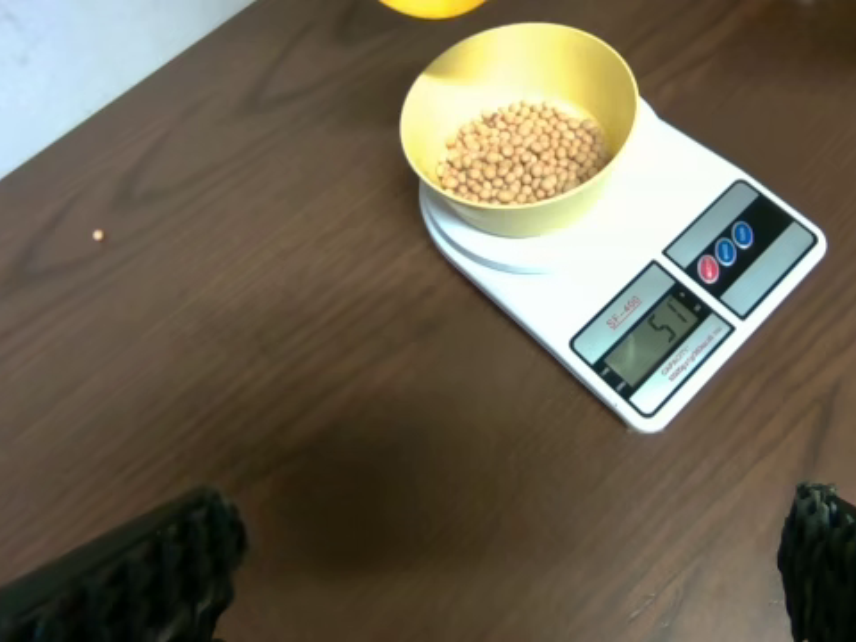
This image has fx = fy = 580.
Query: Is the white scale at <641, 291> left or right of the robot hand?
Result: Right, that's it.
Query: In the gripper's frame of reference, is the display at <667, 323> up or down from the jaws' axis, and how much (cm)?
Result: In gripper coordinates, the vertical correction needed to align with the display at <667, 323> is 5.9 cm down.
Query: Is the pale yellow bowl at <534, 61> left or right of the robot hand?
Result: Right, that's it.
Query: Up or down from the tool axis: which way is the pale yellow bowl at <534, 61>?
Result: Shift up.
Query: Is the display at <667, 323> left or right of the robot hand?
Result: Right, that's it.
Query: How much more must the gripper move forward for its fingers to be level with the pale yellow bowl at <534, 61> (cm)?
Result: Close to 28.1 cm.
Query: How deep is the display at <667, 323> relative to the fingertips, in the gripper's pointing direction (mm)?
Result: 196 mm from the fingertips.
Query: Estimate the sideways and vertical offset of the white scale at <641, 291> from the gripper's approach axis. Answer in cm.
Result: It's 6.6 cm to the right and 4.7 cm down.
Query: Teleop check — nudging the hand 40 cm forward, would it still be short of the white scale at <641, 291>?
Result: nope
